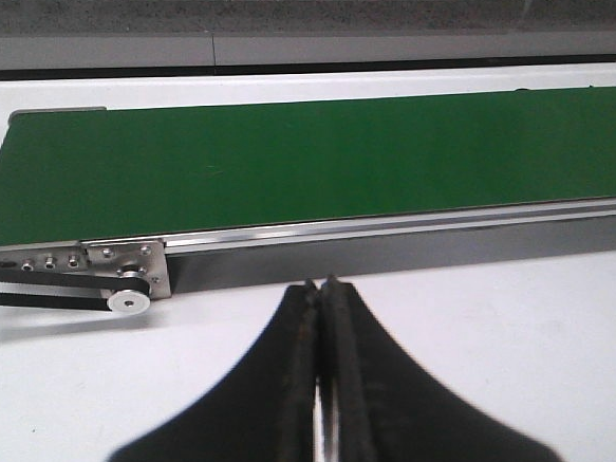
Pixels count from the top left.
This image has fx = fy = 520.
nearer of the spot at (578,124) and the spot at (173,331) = spot at (173,331)
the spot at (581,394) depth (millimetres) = 374
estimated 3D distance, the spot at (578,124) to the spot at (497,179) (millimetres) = 123
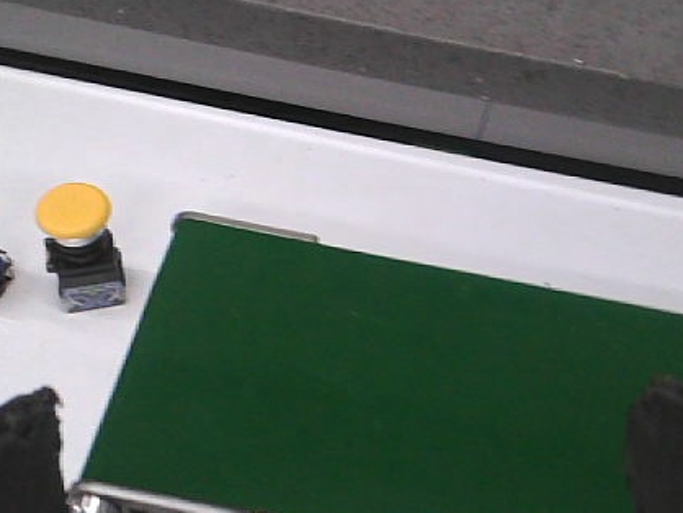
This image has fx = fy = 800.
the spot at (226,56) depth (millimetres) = 561
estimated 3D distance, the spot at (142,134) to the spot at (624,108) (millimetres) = 328
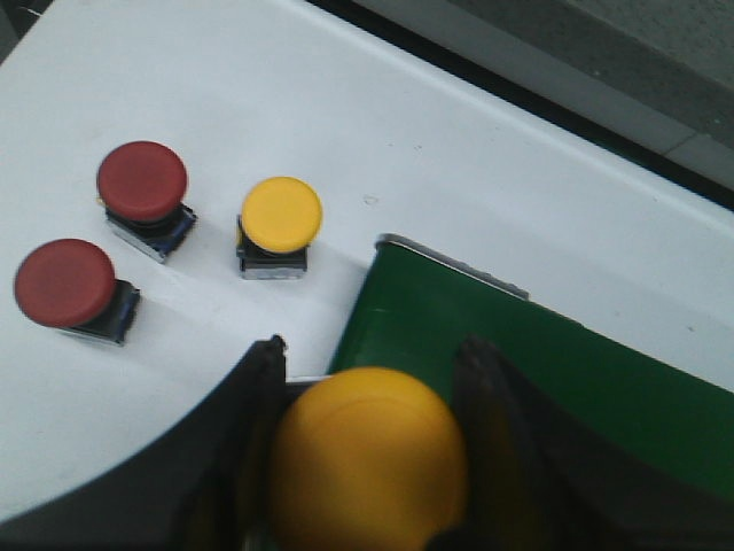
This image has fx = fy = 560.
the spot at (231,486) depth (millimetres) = 79
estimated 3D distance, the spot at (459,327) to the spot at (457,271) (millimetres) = 28
